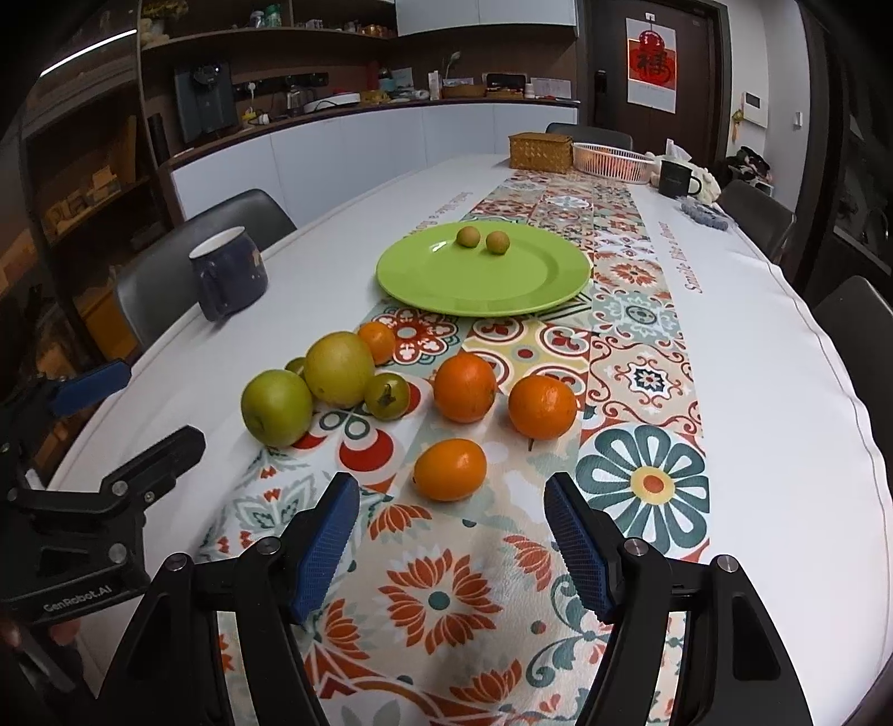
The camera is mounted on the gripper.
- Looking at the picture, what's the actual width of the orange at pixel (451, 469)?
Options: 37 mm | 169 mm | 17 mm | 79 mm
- 37 mm
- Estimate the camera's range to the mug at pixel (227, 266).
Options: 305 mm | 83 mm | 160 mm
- 305 mm
